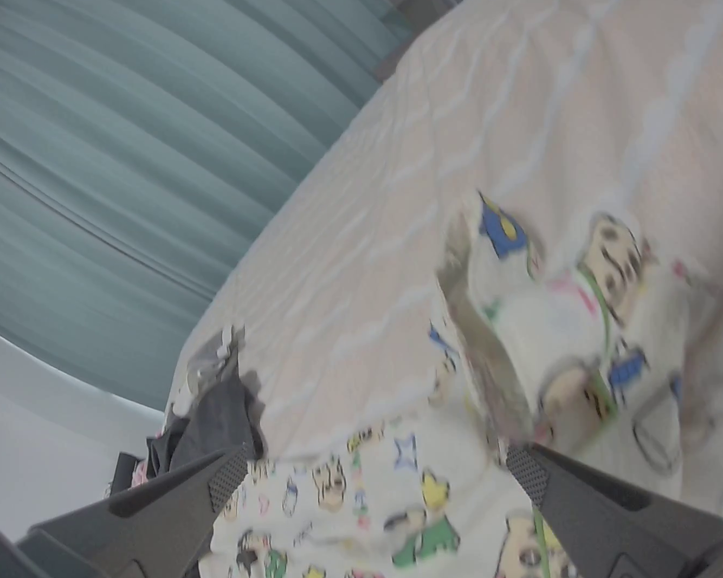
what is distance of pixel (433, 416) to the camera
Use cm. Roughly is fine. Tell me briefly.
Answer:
Looks like 16 centimetres.
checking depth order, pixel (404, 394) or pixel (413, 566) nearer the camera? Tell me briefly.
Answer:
Going with pixel (413, 566).
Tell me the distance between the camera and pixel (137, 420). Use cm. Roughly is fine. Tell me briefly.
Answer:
Approximately 191 centimetres.
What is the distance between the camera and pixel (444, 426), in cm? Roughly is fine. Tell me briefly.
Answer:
About 14 centimetres from the camera.
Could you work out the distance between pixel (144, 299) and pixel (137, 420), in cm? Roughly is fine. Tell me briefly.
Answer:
Best guess: 137 centimetres.
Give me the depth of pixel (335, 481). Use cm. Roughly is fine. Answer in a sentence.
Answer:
I'd estimate 19 centimetres.
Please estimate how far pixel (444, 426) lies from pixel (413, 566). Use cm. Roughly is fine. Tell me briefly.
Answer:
Roughly 9 centimetres.
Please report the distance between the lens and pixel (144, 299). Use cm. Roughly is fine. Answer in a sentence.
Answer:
Pixel (144, 299) sits about 143 centimetres away.
